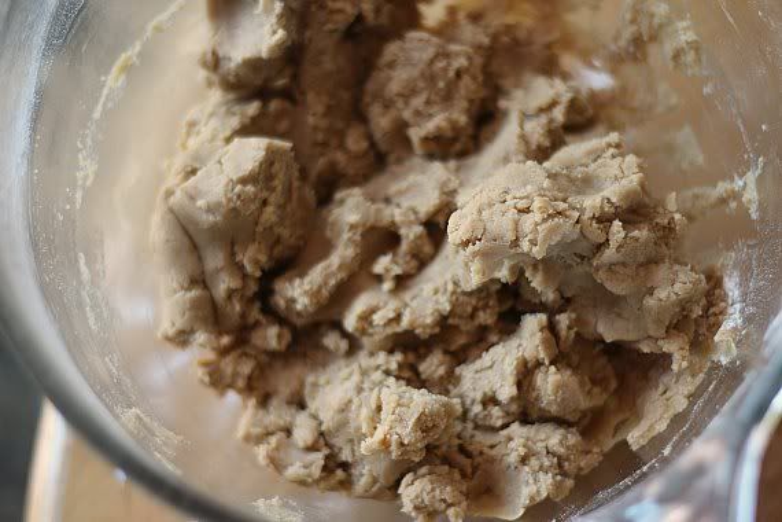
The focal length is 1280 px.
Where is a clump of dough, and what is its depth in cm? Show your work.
Pixel: (239, 234)
Edges: (222, 333), (253, 138)
Apparent size = √((253 - 222)² + (333 - 138)²) = 197 px
Physical size ≈ 6.0 cm
Depth = focal length × physical size / apparent size = 1280 × 6.0 / 197 = 39.0 cm
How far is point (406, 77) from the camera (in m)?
0.414
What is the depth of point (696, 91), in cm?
42.1
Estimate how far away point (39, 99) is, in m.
0.383
